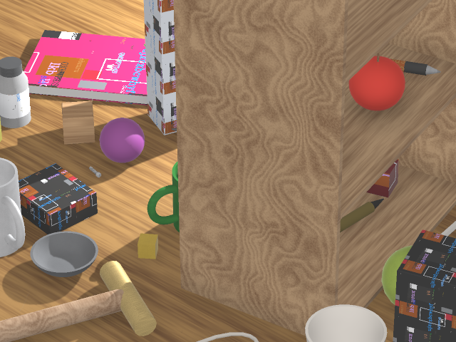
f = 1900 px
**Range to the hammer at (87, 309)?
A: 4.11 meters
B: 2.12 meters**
B

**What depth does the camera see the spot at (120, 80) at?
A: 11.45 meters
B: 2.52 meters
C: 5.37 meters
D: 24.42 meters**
B

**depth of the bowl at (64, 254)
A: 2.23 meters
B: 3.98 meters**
A

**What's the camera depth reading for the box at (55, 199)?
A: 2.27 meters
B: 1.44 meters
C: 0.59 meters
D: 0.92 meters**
A

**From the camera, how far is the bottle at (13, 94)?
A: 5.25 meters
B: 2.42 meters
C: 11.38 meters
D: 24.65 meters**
B

